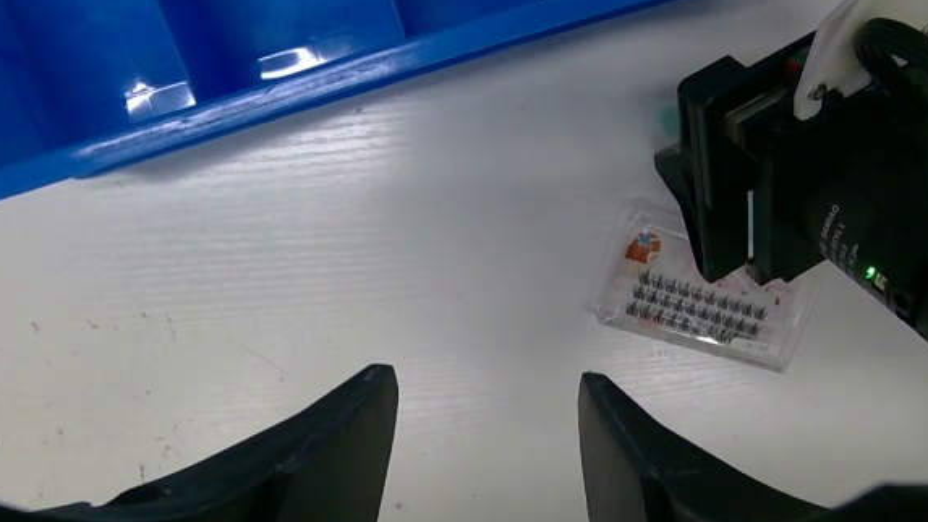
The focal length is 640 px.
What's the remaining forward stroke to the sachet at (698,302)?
The sachet at (698,302) is 147mm ahead.

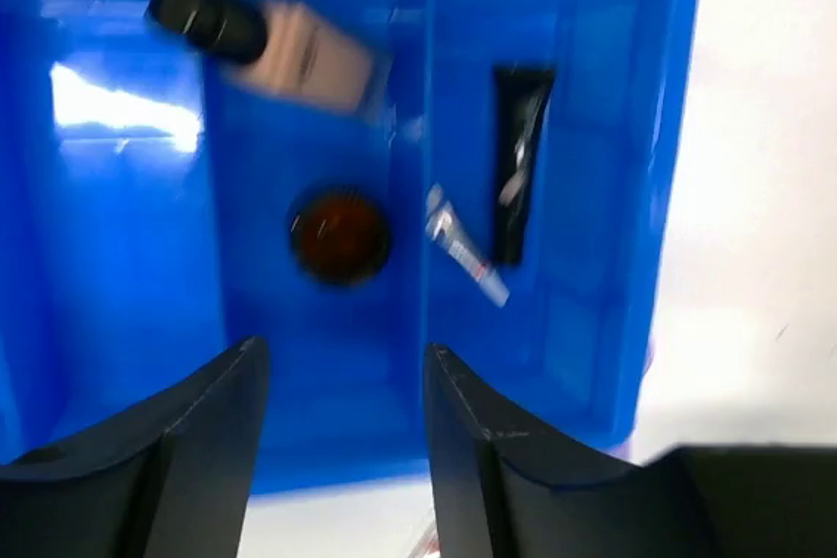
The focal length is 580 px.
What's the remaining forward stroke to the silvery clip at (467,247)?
The silvery clip at (467,247) is 120mm ahead.

